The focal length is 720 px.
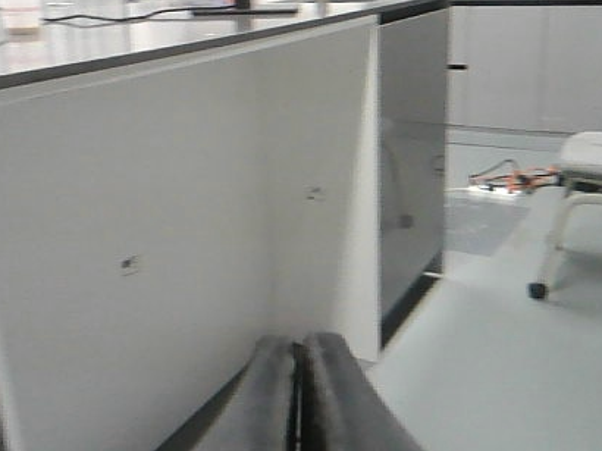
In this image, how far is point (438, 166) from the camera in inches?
90.00

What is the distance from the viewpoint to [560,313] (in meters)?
2.175

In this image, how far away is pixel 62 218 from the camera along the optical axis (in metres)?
1.285

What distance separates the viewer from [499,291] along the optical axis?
2.332 meters

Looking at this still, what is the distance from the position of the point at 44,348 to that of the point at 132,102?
1.592 ft

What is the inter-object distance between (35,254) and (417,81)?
1165 mm

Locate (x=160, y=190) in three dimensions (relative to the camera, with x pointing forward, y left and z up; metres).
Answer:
(1.522, 0.294, 0.074)

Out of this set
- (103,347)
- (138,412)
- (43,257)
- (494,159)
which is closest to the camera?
(43,257)

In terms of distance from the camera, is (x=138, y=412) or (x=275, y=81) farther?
(x=275, y=81)

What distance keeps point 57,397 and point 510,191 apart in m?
2.453

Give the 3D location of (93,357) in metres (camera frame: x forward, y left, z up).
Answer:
(1.401, 0.398, -0.253)

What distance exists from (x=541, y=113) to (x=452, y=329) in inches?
92.24

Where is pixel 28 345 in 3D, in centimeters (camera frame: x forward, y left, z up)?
(125.4, 46.6, -20.6)

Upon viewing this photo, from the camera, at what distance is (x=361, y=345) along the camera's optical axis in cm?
196.6

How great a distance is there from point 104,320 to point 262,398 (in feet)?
4.546

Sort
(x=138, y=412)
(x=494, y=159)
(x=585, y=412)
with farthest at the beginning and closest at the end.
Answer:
1. (x=494, y=159)
2. (x=585, y=412)
3. (x=138, y=412)

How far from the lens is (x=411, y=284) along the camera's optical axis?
7.171 feet

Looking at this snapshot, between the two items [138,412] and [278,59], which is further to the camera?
[278,59]

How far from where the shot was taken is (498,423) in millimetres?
1673

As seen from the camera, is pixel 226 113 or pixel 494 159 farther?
pixel 494 159

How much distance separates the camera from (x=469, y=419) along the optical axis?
1.694 metres

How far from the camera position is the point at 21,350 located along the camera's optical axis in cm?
124.0

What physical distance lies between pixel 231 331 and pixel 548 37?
2.836m
